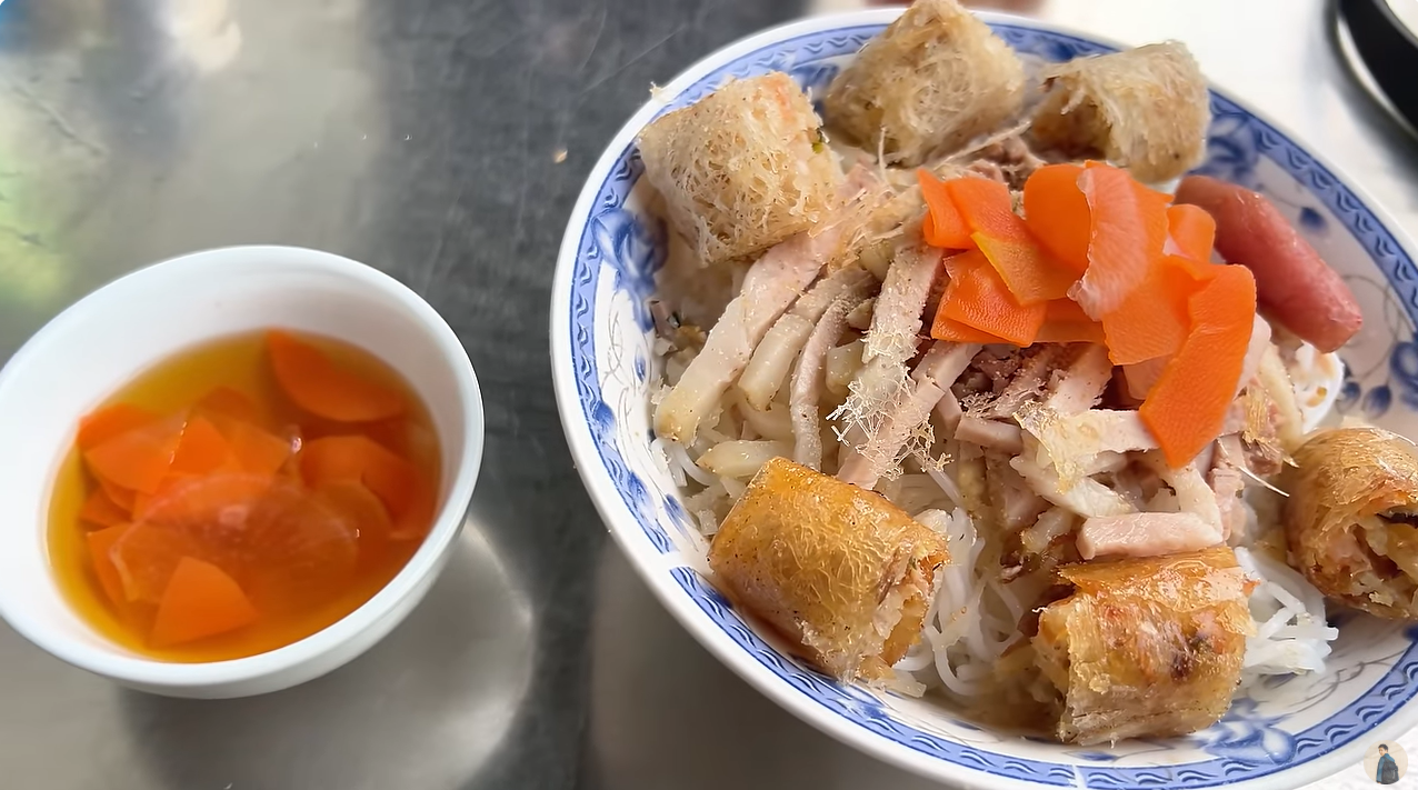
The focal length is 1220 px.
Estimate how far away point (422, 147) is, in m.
0.369
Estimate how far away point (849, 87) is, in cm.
29.1
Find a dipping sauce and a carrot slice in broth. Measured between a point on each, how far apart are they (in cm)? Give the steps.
Dipping sauce: at (241, 496), depth ~ 23.7 cm
Carrot slice in broth: at (328, 383), depth ~ 25.0 cm
Offset in the image plane ~ 2.5 cm
Depth offset = 25.0 - 23.7 = 1.3 cm
Distance = sqrt(offset in the image plane**2 + depth offset**2) = sqrt(2.5**2 + 1.3**2) = 2.8 cm
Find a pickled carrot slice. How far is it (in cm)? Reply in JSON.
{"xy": [1202, 368], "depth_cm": 24.4}
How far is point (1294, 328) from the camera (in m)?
0.276
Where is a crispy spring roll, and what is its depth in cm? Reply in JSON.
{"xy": [828, 569], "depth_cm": 21.9}
